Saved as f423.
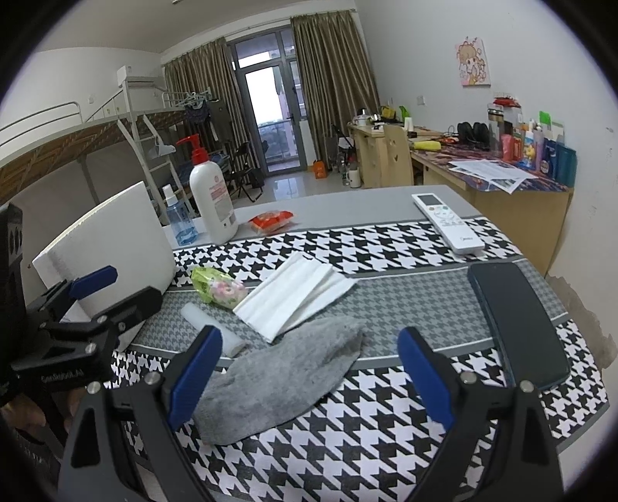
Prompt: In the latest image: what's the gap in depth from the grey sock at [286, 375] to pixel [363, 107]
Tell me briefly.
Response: by 2.82 m

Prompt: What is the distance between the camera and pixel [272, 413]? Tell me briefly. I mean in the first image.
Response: I'd say 0.15 m.

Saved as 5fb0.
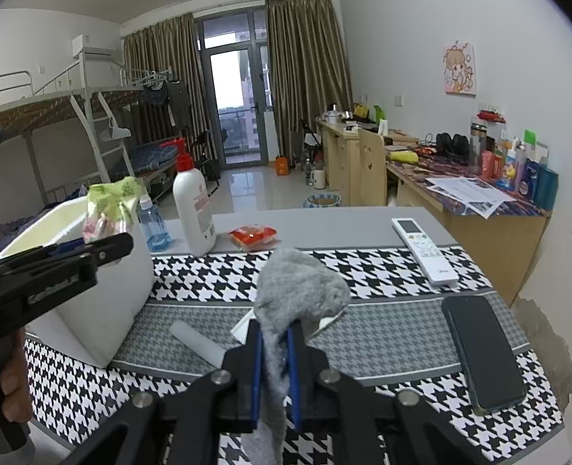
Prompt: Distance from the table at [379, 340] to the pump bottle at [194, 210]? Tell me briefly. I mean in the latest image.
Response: I'd say 0.32 m.

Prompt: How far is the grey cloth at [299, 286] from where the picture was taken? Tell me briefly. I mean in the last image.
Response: Close to 0.12 m.

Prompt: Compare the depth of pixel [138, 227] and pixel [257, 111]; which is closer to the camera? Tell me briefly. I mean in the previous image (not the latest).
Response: Pixel [138, 227], it seems.

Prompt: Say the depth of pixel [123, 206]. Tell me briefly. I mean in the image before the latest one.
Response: 0.23 m.

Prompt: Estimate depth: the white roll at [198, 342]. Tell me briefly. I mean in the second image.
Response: It's about 0.25 m away.

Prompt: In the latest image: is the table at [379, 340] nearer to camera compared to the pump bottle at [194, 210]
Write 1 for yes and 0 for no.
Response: 1

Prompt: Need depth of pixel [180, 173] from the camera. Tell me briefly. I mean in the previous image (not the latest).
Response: About 2.96 m.

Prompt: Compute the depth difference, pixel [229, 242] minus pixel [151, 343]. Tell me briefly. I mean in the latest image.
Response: Roughly 0.20 m farther from the camera.

